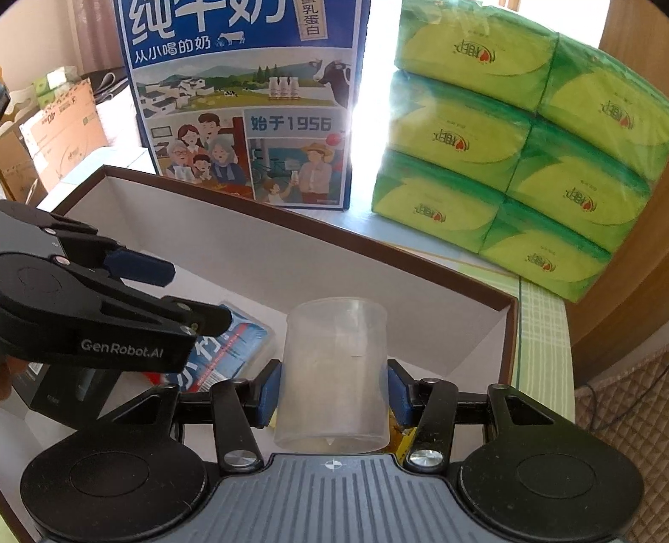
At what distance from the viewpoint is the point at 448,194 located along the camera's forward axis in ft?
0.96

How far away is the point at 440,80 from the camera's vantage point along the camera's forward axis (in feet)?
0.74

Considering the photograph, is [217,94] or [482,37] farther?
[217,94]

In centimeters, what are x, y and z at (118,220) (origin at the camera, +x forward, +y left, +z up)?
(26.4, 21.7, 5.5)

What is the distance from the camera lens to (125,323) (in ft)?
0.29

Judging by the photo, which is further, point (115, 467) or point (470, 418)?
point (470, 418)

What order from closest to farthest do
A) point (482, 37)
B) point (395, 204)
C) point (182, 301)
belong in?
point (182, 301), point (482, 37), point (395, 204)

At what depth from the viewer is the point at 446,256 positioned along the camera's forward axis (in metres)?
0.33

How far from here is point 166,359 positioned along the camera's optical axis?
0.341 ft

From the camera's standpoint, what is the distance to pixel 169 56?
0.21 m

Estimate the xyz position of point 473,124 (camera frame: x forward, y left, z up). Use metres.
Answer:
(0.235, -0.120, 0.130)

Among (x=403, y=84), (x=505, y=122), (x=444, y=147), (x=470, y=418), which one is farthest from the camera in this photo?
(x=444, y=147)

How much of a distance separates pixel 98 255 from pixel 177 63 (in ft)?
0.62

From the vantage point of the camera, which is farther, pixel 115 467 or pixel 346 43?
pixel 346 43

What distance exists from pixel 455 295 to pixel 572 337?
0.59m

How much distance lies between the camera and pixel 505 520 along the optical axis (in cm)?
3.4

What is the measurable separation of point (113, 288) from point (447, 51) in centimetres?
28.0

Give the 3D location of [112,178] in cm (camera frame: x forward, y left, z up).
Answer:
(22.9, 20.1, 8.8)

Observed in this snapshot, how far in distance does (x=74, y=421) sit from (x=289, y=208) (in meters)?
0.31

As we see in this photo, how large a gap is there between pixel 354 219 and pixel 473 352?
210 millimetres

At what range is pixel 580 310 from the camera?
1.536ft

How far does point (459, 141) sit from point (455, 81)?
0.185ft

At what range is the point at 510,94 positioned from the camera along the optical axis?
7.92 inches
